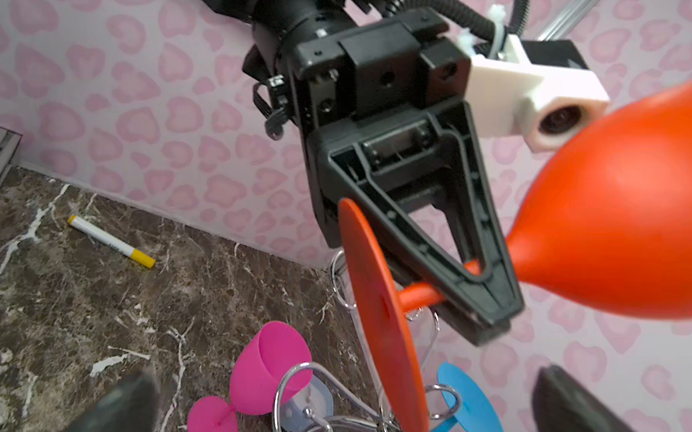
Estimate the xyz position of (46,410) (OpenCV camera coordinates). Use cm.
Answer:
(-32.5, 19.4, 44.4)

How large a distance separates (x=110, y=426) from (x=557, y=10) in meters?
0.974

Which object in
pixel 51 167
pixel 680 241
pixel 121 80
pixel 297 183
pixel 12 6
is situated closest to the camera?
pixel 680 241

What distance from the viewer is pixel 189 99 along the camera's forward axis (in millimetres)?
685

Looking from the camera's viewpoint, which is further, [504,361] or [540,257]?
[504,361]

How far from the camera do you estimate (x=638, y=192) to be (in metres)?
0.128

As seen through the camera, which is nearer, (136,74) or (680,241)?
(680,241)

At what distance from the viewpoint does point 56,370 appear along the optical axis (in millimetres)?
473

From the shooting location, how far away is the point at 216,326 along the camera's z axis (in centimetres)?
66.7

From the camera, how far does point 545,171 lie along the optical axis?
0.495 ft

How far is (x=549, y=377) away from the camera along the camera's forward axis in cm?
9.1

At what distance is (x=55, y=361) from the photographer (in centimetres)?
47.8

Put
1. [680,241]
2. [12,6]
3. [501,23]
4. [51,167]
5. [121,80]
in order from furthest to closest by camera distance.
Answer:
[51,167]
[121,80]
[12,6]
[501,23]
[680,241]

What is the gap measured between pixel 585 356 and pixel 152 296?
26.67 inches

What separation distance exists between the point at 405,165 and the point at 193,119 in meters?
0.654

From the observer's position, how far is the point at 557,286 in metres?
0.146

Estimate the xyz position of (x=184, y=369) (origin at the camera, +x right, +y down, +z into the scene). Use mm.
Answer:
(-231, 201, 584)

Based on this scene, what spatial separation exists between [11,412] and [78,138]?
0.421 m

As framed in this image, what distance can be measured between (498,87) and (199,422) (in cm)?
55.2

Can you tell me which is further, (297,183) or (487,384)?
(297,183)

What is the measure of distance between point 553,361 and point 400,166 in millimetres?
644

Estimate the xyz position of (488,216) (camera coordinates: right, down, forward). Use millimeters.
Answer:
(52, -1, 144)

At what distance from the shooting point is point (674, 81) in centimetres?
64.2
